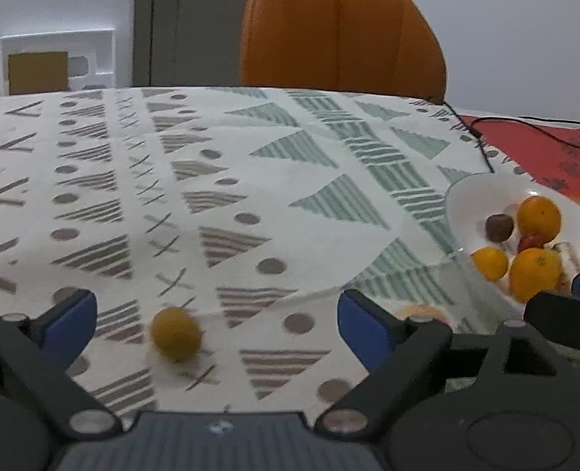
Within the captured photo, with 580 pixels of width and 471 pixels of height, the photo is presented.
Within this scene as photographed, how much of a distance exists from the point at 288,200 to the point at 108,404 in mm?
203

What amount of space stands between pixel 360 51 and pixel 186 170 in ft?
2.041

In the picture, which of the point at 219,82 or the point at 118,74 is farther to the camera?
the point at 219,82

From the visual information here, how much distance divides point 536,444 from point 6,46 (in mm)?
1762

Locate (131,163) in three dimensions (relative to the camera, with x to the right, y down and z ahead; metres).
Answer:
(-0.130, -0.059, 0.336)

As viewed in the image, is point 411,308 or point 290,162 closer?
point 411,308

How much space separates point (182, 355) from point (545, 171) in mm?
528

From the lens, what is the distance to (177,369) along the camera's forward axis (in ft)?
0.669

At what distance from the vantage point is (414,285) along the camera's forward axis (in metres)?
0.283

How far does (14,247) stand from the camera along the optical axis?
230 mm

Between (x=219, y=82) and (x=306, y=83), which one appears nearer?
(x=306, y=83)

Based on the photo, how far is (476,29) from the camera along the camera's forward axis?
106.6cm

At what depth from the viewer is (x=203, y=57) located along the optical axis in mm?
1599

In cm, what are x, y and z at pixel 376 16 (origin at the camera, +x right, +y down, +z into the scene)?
(19.3, -44.1, 79.8)

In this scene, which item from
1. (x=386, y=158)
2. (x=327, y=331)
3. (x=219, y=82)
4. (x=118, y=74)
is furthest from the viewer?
(x=219, y=82)

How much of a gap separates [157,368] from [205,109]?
31.3 cm

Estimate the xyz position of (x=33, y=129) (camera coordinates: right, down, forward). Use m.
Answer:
(-0.247, -0.100, 0.357)

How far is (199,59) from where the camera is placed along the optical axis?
1.598m

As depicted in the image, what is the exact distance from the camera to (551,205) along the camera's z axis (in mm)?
325

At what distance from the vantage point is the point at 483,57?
1.073 metres

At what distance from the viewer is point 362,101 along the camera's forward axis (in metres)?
0.551

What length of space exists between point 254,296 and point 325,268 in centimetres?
5.4

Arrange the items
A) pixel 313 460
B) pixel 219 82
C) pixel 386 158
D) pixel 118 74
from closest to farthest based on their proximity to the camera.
1. pixel 313 460
2. pixel 386 158
3. pixel 118 74
4. pixel 219 82
